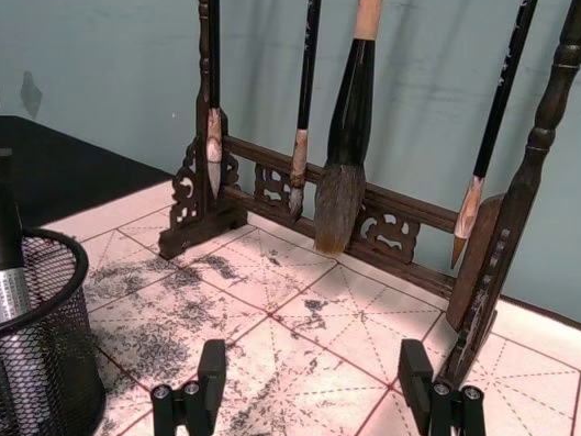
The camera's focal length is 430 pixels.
Could you estimate how far the spot at pixel [327, 199] is from the camera?
A. 28 cm B. 12 cm C. 19 cm D. 8 cm
A

How far is the spot at pixel [540, 140] away from the spot at pixel [380, 29]?
A. 10 cm B. 19 cm
B

Guess how far the spot at pixel [472, 73] is from the lens.
A. 156 cm B. 93 cm C. 56 cm D. 33 cm
D

Give the depth of the spot at pixel [545, 299] relative to the camera.
A. 35 cm B. 163 cm C. 352 cm D. 76 cm
A

From where this photo was taken, how far away is the spot at pixel [380, 29]?
A. 14 cm B. 36 cm C. 22 cm D. 58 cm
B

Which is at a greater distance from the camera, the spot at pixel [20, 147] or the spot at pixel [540, 140]?
A. the spot at pixel [20, 147] B. the spot at pixel [540, 140]
A

